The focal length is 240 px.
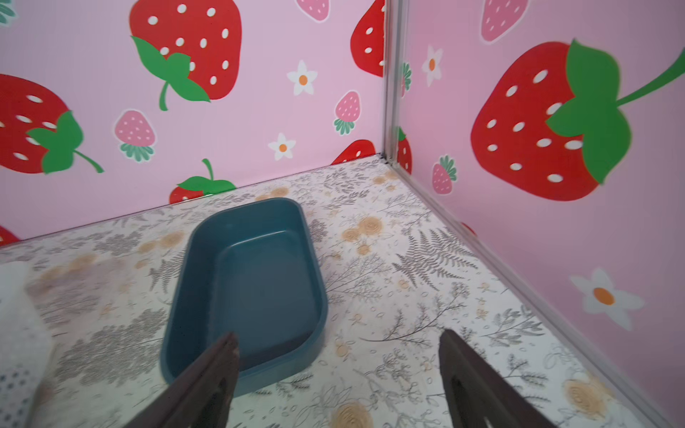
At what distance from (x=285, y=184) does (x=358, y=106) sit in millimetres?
248

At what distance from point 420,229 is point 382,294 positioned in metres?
0.141

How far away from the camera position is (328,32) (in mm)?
484

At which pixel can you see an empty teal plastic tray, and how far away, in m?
[182, 281], 0.283 m

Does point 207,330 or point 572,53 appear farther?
point 207,330

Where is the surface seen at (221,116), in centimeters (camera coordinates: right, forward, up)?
(-24.5, 50.3, 18.2)

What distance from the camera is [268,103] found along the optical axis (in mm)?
517

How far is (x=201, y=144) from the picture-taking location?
0.518 metres

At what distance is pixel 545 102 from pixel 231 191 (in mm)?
555

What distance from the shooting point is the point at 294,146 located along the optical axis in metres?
0.584

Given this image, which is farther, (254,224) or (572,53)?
(254,224)

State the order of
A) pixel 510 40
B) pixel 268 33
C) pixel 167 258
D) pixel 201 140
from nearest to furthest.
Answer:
pixel 510 40 → pixel 167 258 → pixel 268 33 → pixel 201 140

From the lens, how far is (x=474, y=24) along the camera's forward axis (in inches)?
13.21

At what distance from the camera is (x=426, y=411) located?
0.750ft

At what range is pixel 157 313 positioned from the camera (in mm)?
327

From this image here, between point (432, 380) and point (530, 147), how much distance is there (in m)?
0.286

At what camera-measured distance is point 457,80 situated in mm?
393

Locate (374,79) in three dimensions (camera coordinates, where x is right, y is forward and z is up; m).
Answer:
(0.083, 0.562, 0.283)
